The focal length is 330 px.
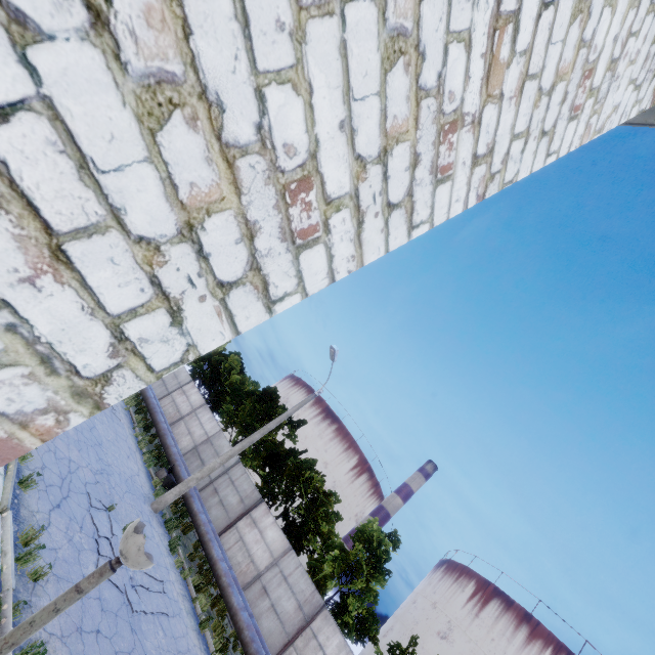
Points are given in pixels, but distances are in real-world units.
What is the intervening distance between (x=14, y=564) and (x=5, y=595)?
0.78 meters

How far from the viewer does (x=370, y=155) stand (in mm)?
1980

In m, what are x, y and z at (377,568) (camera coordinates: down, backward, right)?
(12.68, -17.23, 2.61)

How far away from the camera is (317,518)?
2127 cm

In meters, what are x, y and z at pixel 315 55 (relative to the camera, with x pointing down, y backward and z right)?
(-1.26, -1.52, -0.05)

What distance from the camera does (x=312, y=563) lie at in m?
16.5

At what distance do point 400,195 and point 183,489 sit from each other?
1578cm

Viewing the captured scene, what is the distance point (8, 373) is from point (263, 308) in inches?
46.9

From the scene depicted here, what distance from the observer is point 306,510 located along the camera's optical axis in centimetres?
2073

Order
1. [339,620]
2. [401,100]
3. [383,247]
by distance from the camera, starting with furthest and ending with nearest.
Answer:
[339,620]
[383,247]
[401,100]

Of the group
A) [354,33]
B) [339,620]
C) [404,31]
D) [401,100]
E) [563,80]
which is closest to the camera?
[354,33]

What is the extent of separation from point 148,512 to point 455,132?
16120 millimetres

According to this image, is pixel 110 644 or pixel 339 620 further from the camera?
pixel 339 620

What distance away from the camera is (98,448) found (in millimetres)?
12117

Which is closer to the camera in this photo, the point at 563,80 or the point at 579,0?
the point at 579,0

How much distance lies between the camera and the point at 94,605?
23.3 ft

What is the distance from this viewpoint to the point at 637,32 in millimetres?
3236

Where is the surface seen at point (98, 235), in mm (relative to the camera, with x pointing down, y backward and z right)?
(-375, -1342, -937)

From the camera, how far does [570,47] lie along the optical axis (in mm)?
2691

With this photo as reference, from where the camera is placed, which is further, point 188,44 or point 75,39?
point 188,44

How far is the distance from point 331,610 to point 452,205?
69.8 ft

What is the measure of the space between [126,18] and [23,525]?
9095mm

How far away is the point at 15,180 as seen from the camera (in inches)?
44.3
